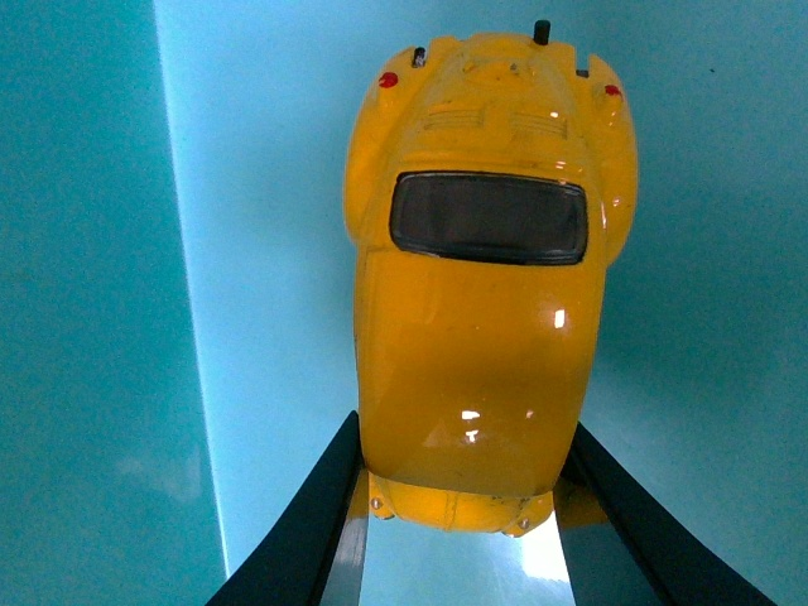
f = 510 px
> In the real world, how long is the yellow beetle toy located at column 486, row 272? Roughly is fine.
about 0.08 m
> Set the gripper width for the yellow beetle toy located at column 486, row 272: how wide is it? Roughly is fine.
about 0.04 m
